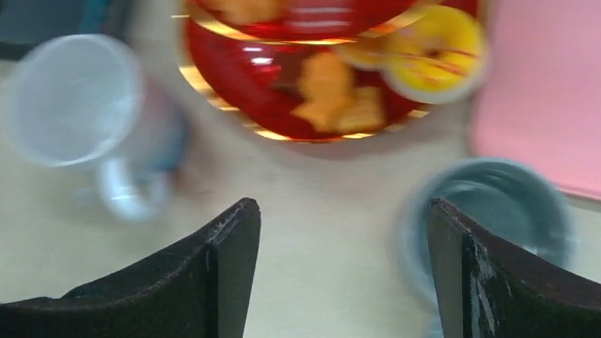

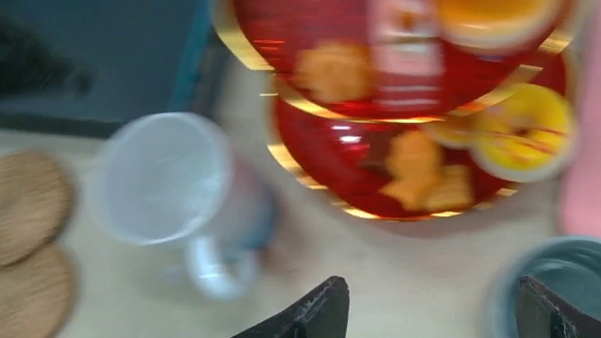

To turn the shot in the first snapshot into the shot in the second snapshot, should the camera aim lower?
No.
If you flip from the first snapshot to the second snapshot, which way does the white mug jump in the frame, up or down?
Down.
